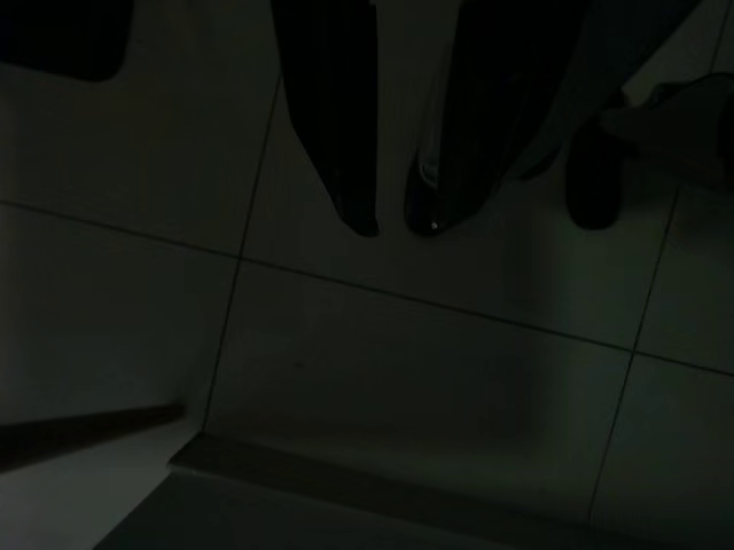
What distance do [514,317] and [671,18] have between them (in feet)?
1.897

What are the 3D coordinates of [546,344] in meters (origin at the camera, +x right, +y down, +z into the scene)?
(0.254, 0.087, 0.643)

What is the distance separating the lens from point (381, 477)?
65.8 cm

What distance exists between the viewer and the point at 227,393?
66.6 centimetres

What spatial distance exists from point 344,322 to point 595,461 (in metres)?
0.420

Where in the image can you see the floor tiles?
(436, 379)

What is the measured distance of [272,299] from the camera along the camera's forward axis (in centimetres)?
65.0

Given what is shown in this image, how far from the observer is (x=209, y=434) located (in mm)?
675

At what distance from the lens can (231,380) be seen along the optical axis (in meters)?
0.664

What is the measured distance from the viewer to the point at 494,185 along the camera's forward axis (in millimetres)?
82

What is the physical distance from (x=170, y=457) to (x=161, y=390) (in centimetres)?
10.4

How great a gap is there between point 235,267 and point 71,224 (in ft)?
0.825

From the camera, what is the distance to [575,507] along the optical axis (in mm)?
664

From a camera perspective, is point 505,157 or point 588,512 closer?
point 505,157

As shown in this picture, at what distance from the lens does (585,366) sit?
64.4 cm

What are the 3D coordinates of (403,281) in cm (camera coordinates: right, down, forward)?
(5.0, -0.2, 63.8)

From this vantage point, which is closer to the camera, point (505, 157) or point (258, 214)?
point (505, 157)
